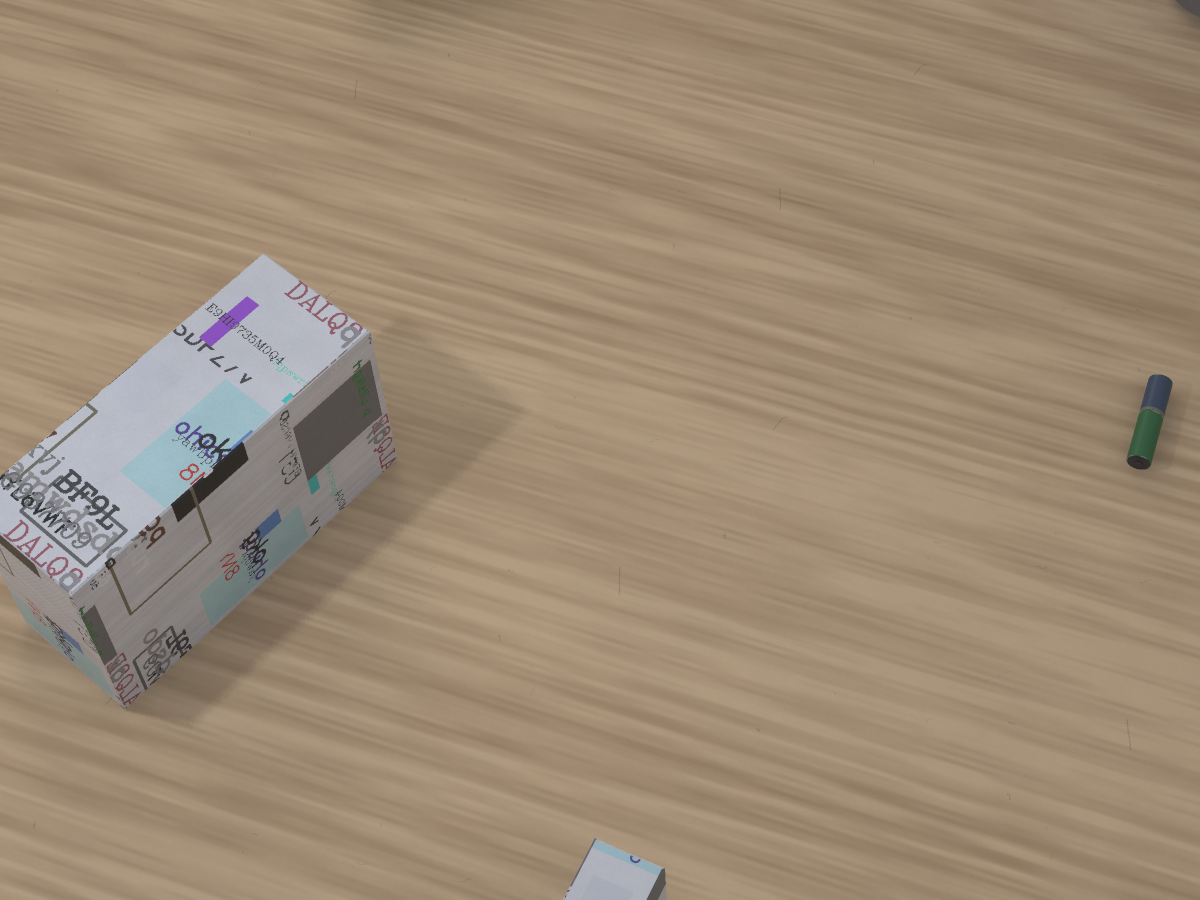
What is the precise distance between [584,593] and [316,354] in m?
0.150

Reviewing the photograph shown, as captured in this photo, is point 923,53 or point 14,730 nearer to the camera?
point 14,730

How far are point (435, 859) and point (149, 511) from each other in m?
0.174

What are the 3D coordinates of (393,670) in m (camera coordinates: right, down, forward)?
(-0.084, 0.090, 0.960)

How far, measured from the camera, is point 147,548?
0.899 meters

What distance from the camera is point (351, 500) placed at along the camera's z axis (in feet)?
3.293

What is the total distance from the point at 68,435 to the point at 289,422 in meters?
0.085

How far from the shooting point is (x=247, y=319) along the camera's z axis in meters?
0.942

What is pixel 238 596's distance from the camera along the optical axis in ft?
3.197

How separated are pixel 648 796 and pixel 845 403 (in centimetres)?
20.4

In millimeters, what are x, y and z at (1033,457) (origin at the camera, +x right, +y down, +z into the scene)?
(185, 3, 1002)

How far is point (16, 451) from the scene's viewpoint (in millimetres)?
1027

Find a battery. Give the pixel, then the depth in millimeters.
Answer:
(1149, 422), 996 millimeters

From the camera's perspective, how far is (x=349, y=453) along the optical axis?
979mm

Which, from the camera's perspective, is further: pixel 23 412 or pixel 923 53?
pixel 923 53

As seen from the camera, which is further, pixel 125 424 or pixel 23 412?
pixel 23 412

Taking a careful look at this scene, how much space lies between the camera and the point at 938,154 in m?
1.095

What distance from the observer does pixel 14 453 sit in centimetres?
102.6
